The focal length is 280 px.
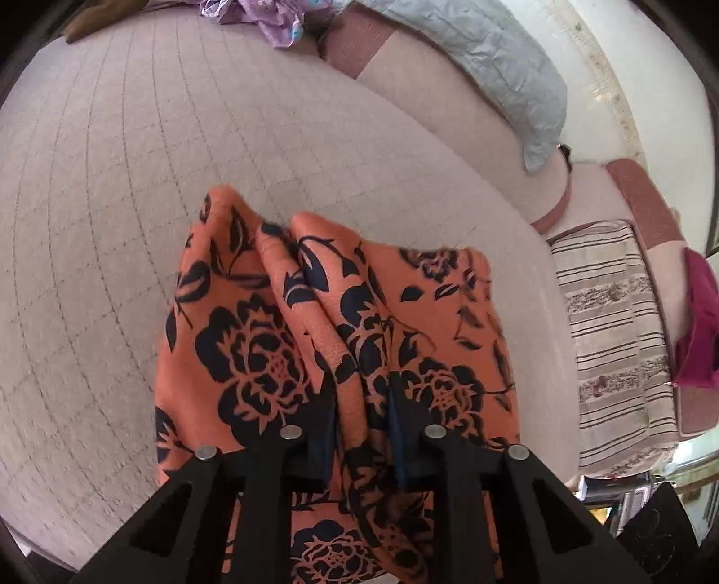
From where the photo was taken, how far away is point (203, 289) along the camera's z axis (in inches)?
4.55

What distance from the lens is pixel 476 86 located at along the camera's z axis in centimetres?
34.0

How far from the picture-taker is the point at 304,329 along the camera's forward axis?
0.122m

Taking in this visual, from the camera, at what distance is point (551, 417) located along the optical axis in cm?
38.3

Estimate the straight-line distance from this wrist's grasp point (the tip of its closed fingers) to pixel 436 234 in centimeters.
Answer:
23.5

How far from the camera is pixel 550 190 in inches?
20.57

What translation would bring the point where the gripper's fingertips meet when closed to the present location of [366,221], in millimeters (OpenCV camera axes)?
(8, -116, 118)

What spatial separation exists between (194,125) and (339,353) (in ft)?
0.748

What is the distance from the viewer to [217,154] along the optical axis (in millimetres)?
176

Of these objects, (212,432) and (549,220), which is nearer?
(212,432)

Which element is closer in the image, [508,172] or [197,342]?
[197,342]

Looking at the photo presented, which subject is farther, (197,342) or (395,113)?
(395,113)

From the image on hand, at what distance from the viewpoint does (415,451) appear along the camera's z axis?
7.2 centimetres

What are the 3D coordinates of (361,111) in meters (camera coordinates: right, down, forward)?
(0.004, -0.276, 0.317)

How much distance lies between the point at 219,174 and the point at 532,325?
486mm

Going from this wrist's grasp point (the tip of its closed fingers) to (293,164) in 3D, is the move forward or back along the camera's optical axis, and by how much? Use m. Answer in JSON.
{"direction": "forward", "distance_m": 0.088}

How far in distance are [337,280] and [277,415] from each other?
0.069 m

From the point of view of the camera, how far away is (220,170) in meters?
0.175

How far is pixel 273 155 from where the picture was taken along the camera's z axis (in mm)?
209

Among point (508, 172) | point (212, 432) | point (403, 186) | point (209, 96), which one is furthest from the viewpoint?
point (508, 172)

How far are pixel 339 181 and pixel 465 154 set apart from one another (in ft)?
1.300

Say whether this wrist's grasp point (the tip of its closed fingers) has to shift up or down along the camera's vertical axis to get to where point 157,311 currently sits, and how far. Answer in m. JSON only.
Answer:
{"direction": "up", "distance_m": 0.033}

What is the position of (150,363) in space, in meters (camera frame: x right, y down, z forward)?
(-0.115, 0.031, 0.119)

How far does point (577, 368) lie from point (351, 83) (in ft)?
2.648

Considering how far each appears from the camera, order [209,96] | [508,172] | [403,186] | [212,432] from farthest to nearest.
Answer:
[508,172] > [403,186] > [209,96] > [212,432]

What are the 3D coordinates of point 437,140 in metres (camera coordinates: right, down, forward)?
(0.146, -0.311, 0.431)

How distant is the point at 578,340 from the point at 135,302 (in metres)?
0.837
